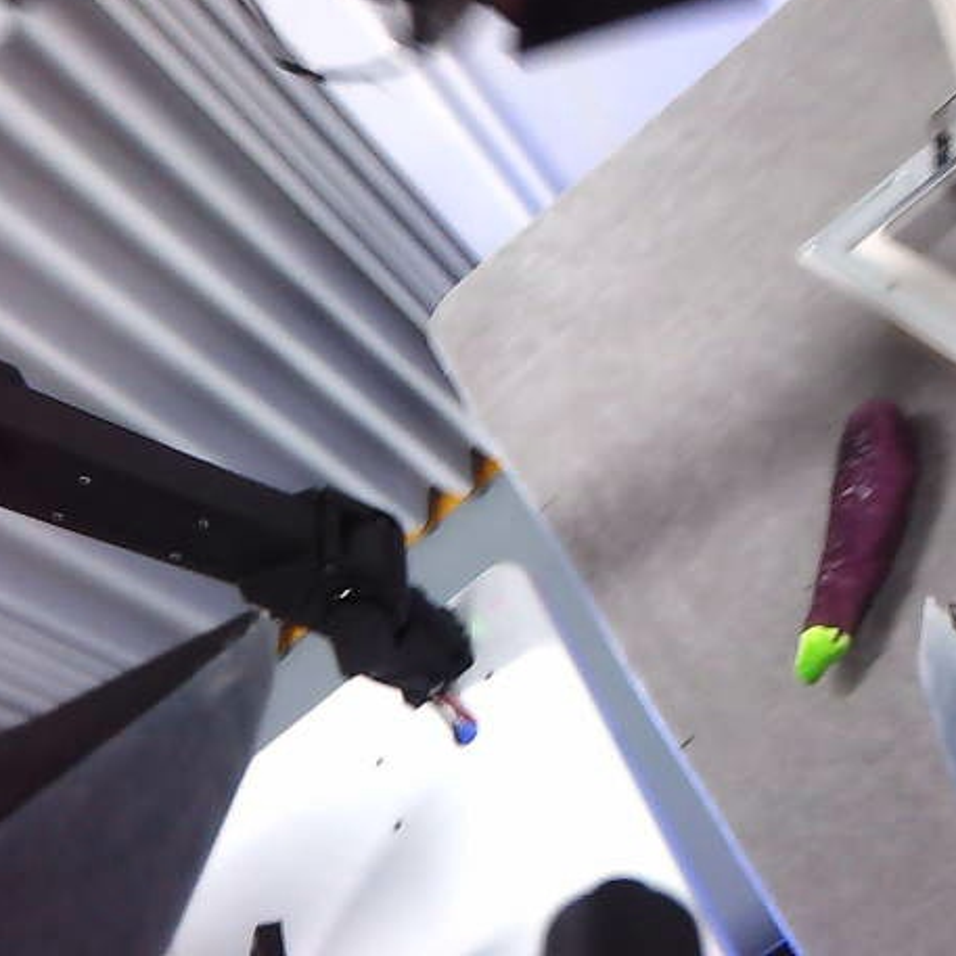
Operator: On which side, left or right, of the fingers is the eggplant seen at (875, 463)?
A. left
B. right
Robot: B
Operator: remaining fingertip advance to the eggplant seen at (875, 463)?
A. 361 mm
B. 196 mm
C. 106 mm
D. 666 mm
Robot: A
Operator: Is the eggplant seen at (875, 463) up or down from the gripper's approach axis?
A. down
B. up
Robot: A
